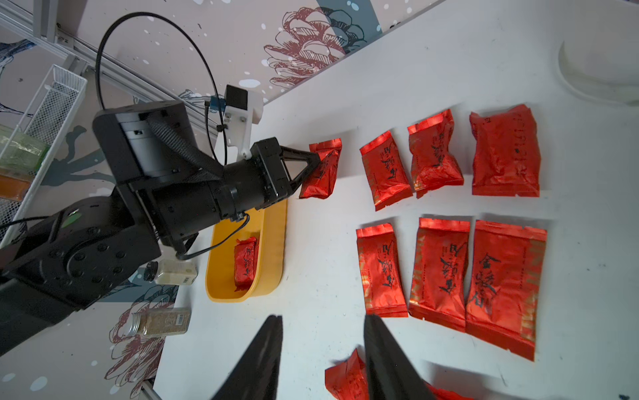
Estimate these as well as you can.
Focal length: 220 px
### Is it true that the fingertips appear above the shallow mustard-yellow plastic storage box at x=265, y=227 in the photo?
no

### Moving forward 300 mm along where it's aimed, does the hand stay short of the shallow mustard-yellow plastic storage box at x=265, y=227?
no

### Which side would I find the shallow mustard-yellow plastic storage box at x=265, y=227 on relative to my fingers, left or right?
left

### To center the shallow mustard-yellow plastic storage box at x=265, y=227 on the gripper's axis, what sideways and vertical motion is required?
left 95 mm, down 122 mm

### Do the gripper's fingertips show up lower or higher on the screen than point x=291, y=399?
higher

